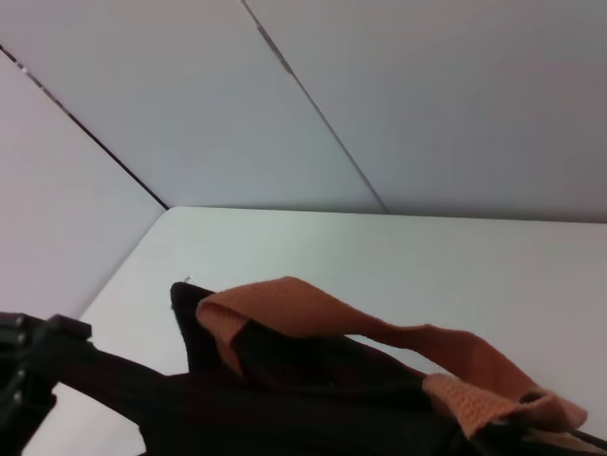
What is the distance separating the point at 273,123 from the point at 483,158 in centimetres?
19.8

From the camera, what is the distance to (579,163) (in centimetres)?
40.5

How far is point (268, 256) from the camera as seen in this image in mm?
615

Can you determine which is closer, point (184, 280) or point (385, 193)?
point (385, 193)

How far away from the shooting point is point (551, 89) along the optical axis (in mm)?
367

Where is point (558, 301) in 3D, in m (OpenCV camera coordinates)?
(0.168, 0.049, 0.392)

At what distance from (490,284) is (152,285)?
0.44 meters

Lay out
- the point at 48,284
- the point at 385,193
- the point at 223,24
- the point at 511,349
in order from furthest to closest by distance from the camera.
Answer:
the point at 48,284, the point at 385,193, the point at 223,24, the point at 511,349

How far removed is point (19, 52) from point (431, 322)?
22.30 inches

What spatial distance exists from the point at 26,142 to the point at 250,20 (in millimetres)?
416

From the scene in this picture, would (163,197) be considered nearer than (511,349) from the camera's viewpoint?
No

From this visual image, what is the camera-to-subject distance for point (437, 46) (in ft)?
1.25

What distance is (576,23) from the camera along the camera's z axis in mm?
323

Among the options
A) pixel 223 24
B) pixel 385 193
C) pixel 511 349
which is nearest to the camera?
pixel 511 349

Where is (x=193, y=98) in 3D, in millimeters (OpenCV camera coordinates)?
(-115, -130, 570)

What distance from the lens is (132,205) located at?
0.82 meters

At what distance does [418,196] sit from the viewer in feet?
1.73

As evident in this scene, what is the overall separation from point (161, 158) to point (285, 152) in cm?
22.0

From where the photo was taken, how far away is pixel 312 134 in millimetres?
527

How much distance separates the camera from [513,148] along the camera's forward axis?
1.391 ft

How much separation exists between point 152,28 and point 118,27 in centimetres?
4.6

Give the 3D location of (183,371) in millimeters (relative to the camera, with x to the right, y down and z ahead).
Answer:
(-124, 140, 567)

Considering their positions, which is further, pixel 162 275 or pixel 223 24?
pixel 162 275
